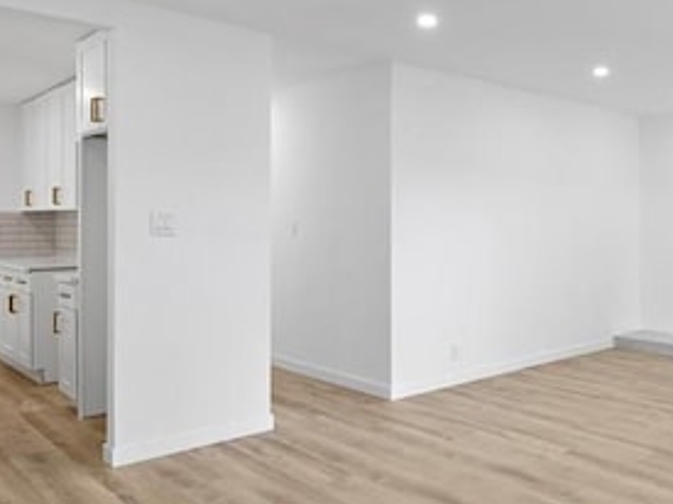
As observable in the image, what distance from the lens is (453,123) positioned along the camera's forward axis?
217 inches

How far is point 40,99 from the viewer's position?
22.9 ft

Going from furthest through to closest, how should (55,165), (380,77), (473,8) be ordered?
(55,165), (380,77), (473,8)

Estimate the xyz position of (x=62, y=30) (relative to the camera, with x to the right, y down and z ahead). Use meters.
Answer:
(-1.46, -1.24, 4.25)

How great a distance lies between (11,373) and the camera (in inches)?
259

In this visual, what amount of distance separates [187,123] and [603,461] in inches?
119

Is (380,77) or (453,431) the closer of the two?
(453,431)

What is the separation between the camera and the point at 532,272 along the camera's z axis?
20.1ft

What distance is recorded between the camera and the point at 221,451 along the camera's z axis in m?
4.20

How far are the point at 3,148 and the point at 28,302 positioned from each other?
7.09 feet

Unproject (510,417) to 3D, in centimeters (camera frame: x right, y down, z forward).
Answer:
(120, 112, 455)

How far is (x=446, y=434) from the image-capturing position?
4.26 meters

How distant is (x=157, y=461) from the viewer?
4096mm

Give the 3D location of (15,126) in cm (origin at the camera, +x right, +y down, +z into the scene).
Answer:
(-304, -126, 763)

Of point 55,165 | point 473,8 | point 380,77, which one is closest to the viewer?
point 473,8

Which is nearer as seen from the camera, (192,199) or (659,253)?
(192,199)

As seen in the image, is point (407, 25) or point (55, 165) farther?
point (55, 165)

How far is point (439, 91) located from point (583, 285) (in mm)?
2596

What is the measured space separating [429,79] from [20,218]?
461 centimetres

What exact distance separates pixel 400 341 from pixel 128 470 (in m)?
2.02

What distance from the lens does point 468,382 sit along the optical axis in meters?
5.56

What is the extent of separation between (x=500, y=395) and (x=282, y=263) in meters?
2.32

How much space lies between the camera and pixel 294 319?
6.23 meters
